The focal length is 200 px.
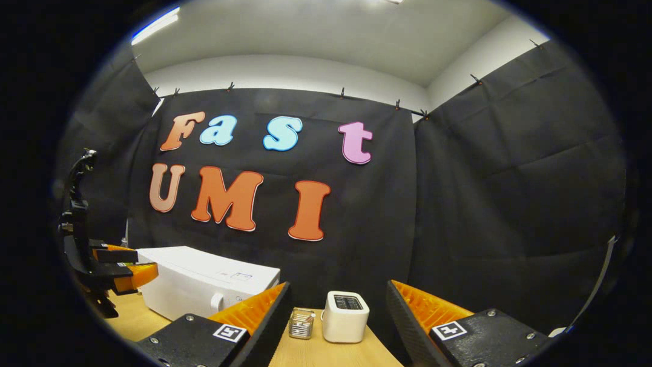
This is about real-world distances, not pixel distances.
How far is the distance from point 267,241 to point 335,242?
307mm

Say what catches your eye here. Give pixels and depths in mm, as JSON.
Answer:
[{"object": "microwave", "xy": [203, 281], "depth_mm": 340}, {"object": "toaster", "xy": [344, 317], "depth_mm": 410}, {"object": "small metal rack", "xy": [301, 323], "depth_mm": 464}]

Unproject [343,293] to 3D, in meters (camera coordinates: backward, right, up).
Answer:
(-0.585, 0.057, -0.444)

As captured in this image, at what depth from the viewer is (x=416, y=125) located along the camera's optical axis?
121.7cm

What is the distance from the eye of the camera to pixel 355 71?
205.5 cm

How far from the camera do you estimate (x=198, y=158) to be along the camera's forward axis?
0.867m

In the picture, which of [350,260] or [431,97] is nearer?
[350,260]

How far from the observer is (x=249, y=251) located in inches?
30.46

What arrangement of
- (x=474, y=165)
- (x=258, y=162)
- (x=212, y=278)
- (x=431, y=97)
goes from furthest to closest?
(x=431, y=97) > (x=258, y=162) > (x=474, y=165) > (x=212, y=278)

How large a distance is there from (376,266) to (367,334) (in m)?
0.394

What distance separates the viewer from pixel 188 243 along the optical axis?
74.1 centimetres

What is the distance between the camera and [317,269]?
786 mm

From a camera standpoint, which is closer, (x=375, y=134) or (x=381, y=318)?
(x=381, y=318)

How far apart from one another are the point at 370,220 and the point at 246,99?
107.4 centimetres

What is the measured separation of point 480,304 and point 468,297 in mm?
68

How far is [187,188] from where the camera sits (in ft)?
2.669

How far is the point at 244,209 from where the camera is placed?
0.819m

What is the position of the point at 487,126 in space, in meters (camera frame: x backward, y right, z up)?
(-0.616, 0.729, 0.323)
